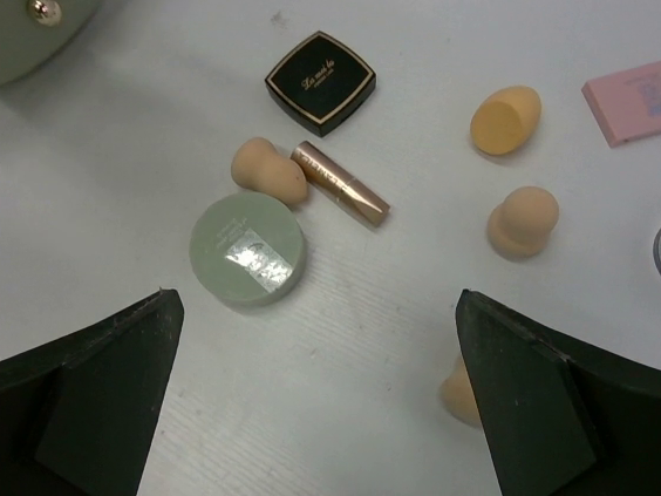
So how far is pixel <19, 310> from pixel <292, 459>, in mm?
224
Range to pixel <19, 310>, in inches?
12.9
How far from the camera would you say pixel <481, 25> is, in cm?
36.7
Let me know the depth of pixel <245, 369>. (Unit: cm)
30.9
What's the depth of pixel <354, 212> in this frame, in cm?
32.6
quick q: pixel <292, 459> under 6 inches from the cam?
No
